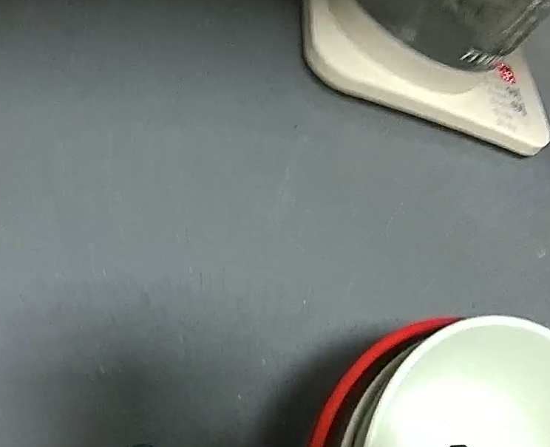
Q: Between the spot at pixel (525,280) and the spot at pixel (134,256), which is further from where the shot was taken?
A: That would be the spot at pixel (525,280).
Q: What's the 3D distance the spot at pixel (134,256) to the spot at pixel (362,143)?
A: It's about 18 cm.
Q: The spot at pixel (362,143): less than 20 cm from camera? Reply YES or NO.
A: NO.
Q: I'm trying to figure out if the spot at pixel (32,53) or the spot at pixel (385,113) is closer to the camera. Which?
A: The spot at pixel (32,53) is the nearer one.
